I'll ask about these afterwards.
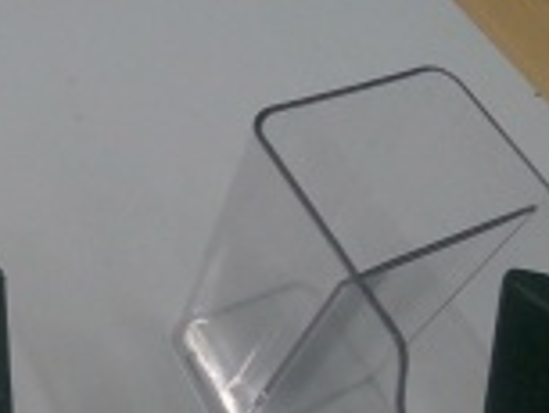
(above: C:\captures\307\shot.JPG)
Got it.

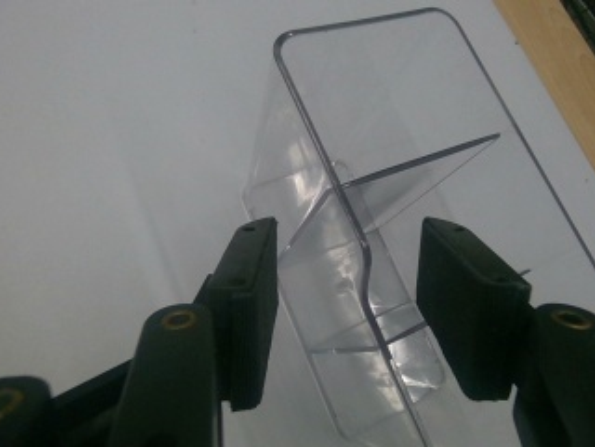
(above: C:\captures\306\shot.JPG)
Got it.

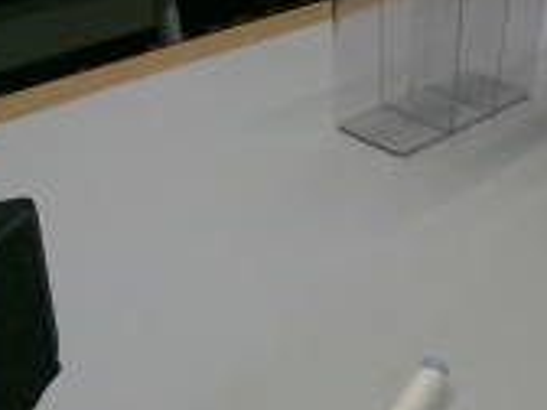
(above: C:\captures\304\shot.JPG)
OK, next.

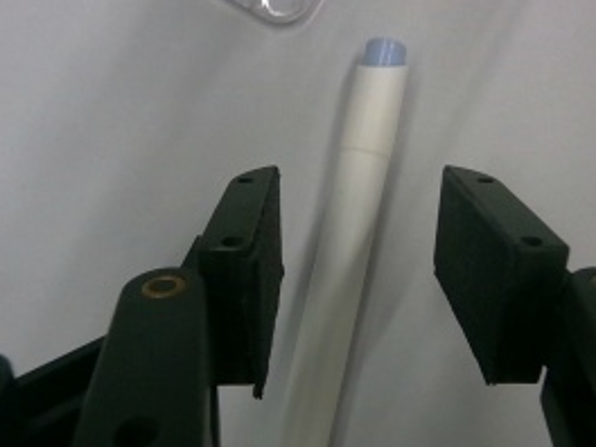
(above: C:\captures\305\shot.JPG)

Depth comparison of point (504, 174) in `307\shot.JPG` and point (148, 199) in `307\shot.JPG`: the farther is point (148, 199) in `307\shot.JPG`.
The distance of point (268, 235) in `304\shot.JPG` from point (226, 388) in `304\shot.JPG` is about 103 mm.
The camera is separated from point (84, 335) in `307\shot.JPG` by 244 mm.
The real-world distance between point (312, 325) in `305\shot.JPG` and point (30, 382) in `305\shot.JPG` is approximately 63 mm.
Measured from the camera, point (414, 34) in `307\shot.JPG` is 398 mm away.
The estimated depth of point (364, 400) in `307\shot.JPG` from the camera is 172 mm.
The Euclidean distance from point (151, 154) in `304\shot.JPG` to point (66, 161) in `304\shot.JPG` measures 51 mm.
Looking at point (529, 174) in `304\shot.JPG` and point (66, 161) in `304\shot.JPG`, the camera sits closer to point (529, 174) in `304\shot.JPG`.
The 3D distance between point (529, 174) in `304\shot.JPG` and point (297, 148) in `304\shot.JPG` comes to 137 mm.
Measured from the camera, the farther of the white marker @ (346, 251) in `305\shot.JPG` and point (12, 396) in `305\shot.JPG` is the white marker @ (346, 251) in `305\shot.JPG`.
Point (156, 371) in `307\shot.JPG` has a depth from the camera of 245 mm.
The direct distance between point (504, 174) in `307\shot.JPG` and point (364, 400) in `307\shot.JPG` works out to 70 mm.
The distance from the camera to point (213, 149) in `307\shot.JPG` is 311 mm.
